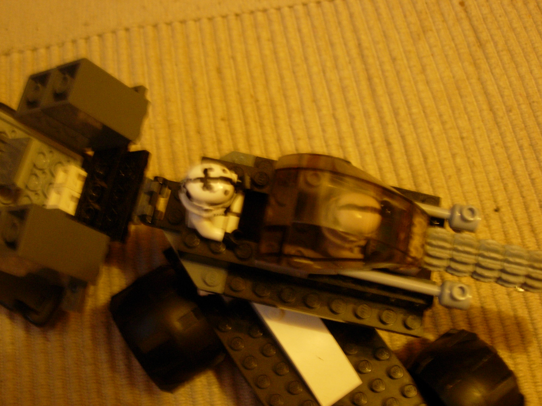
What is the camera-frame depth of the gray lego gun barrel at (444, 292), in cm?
18.8
